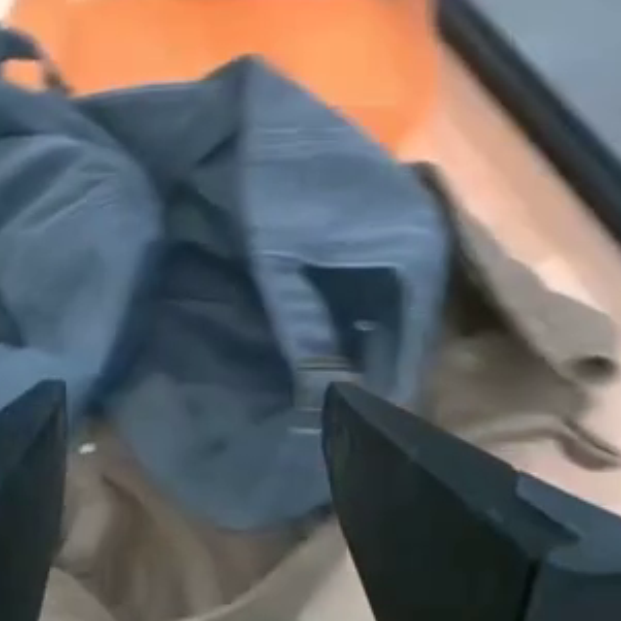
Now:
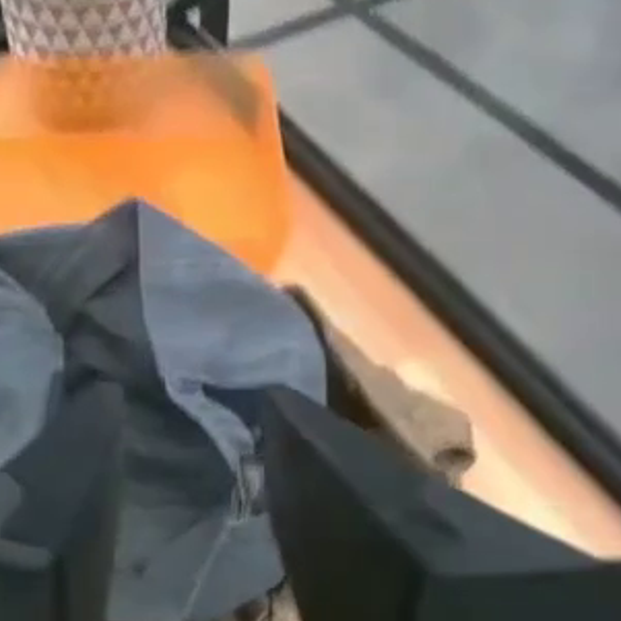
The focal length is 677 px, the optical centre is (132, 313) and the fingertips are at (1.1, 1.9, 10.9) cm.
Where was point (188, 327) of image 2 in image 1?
[293, 201]
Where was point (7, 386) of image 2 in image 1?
[96, 254]
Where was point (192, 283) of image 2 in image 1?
[302, 155]
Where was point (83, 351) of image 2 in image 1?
[183, 221]
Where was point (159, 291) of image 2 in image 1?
[264, 162]
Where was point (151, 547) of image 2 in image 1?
[234, 425]
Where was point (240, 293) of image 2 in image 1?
[356, 169]
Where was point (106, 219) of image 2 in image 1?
[215, 80]
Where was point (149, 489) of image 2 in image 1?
[239, 370]
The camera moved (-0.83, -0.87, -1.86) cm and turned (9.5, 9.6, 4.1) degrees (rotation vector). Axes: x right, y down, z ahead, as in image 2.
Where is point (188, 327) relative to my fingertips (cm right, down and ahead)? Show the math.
In image 1: (293, 201)
Lens distortion: small
With the camera's turn undone = (293, 201) rotated by (-9.5, -9.6, -4.1) degrees = (171, 309)
Disparity in y = 309 − 327 = -18 px
Pixels from centre = 309 − 313 = -4 px
Depth = (focal length × move down − pixels from centre × move ahead) ÷ disparity = (677 × (-0.87) − (-4) × (-1.86)) ÷ (-18) = (-588.99 − 7.44) ÷ (-18) = -596.43 ÷ (-18) = 33.1 cm
Right of the camera = (x − centre x) × depth ÷ focal length = (188 − 132) × 33.1 ÷ 677 = 2.7 cm
Down from the camera = (y − centre y) × depth ÷ focal length = (327 − 313) × 33.1 ÷ 677 = 0.7 cm
Offset = (right, down, depth) − fingertips = (2.7, 0.7, 33.1) − (1.1, 1.9, 10.9) = (1.6, -1.2, 22.2) cm
Between the fingers? no
